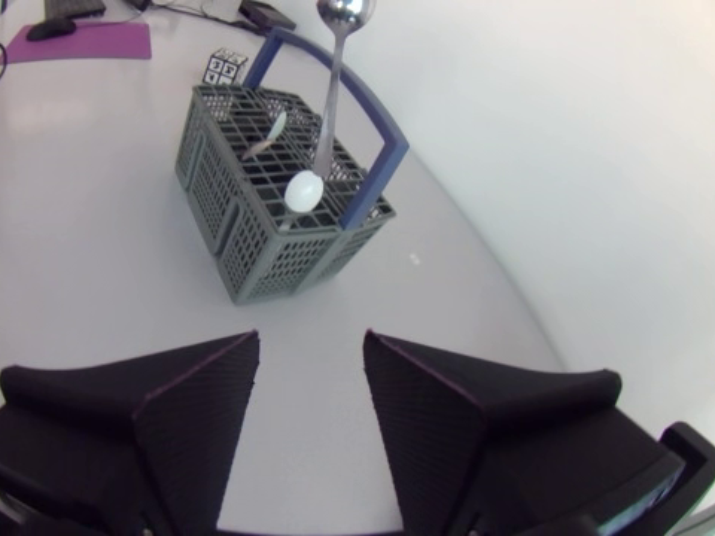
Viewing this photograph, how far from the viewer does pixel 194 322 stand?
0.28 meters

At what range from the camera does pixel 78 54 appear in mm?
377

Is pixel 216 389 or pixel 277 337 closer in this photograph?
pixel 216 389

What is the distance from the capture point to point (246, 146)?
280mm

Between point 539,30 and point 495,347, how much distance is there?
0.64 meters

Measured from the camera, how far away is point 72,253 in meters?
0.24

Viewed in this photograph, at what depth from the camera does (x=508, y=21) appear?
54.1 cm

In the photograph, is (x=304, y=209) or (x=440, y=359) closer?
(x=440, y=359)

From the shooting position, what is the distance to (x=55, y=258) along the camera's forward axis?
22.7cm

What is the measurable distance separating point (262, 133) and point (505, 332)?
50.5 cm

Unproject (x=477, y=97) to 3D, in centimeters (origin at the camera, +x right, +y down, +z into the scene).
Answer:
(27.8, -37.1, 65.4)

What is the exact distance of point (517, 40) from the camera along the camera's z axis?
0.55m

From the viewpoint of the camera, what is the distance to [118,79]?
402mm

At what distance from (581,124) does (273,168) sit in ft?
1.98

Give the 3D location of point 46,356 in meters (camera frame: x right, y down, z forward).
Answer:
(-0.249, 0.079, 0.182)

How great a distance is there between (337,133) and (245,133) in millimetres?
392

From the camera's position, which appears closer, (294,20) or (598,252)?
(598,252)

